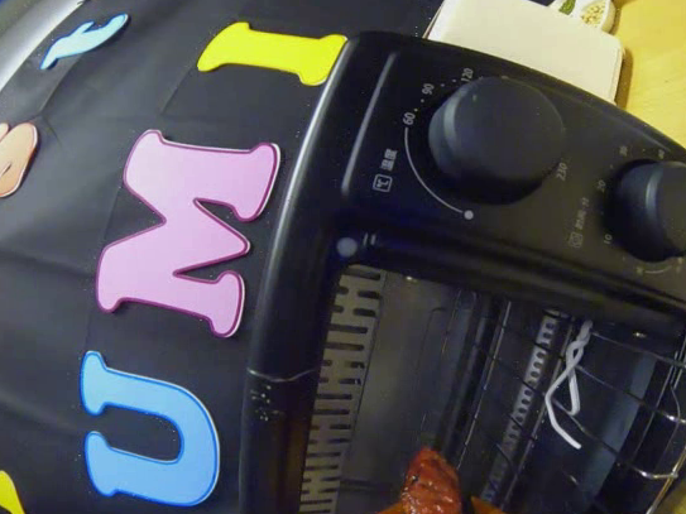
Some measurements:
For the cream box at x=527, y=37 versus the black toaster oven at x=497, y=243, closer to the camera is the black toaster oven.
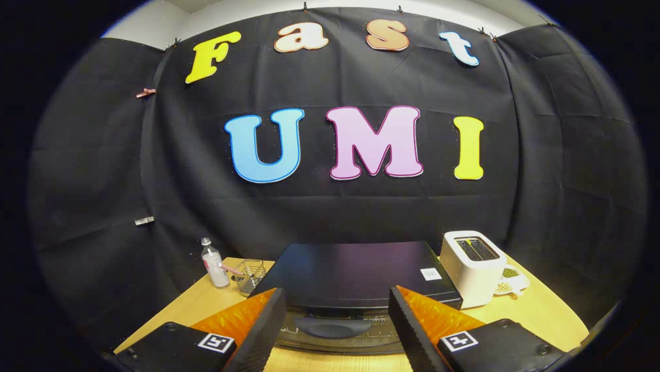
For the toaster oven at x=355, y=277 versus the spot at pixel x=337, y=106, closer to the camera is the toaster oven at x=355, y=277.
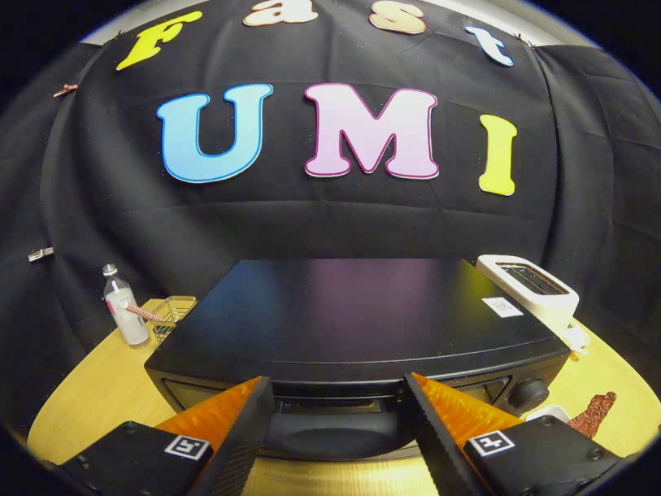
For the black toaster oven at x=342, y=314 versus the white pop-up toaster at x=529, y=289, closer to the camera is the black toaster oven.
